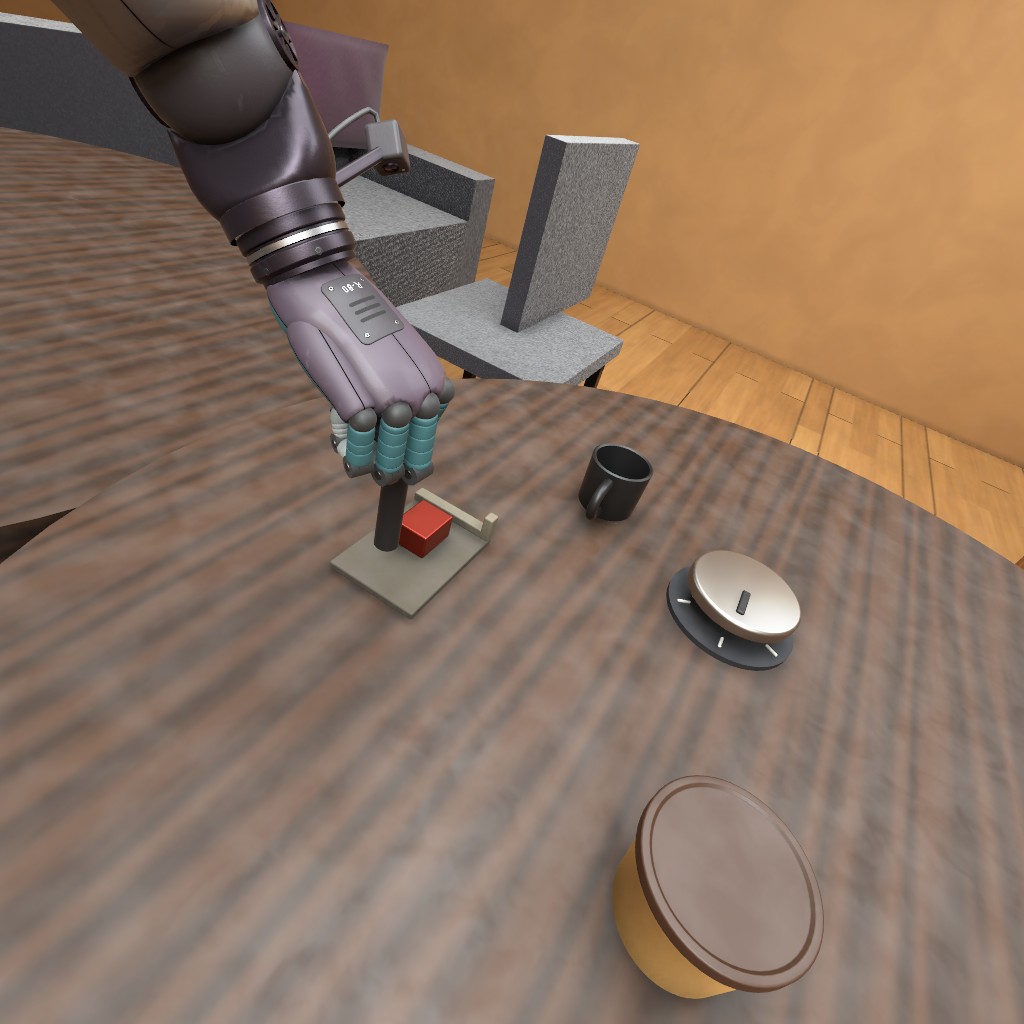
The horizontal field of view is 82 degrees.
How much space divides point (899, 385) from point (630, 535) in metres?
3.414

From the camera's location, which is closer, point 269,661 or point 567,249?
point 269,661

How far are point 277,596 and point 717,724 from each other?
1.235 ft

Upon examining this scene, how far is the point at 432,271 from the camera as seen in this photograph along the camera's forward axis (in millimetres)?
2598

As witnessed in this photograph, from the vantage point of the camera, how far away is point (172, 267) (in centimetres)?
88.5

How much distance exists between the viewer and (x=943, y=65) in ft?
8.680

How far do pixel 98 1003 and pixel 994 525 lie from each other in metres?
3.270

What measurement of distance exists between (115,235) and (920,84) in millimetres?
3433

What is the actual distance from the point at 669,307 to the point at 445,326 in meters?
2.530

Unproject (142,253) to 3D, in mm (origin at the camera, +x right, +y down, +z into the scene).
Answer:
(-562, -393, 896)

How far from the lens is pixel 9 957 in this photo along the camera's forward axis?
0.927 feet

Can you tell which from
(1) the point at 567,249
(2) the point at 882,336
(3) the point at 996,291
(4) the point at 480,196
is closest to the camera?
(1) the point at 567,249

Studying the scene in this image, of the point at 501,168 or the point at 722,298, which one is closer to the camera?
the point at 722,298

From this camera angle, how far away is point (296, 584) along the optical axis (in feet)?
1.615

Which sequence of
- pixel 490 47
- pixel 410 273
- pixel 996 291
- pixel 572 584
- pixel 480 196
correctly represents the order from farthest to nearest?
1. pixel 490 47
2. pixel 996 291
3. pixel 480 196
4. pixel 410 273
5. pixel 572 584

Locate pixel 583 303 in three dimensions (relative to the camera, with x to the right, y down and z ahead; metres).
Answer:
(0.427, -1.244, 3.514)

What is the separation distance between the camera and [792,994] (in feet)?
1.151

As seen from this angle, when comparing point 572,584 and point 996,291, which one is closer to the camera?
point 572,584

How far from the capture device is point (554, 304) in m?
1.827

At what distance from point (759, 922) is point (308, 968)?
23.6 centimetres

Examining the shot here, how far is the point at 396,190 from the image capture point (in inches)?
108.30

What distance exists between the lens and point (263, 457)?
60.5 cm

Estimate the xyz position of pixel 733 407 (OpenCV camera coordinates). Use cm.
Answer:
(108.1, -51.0, 287.6)
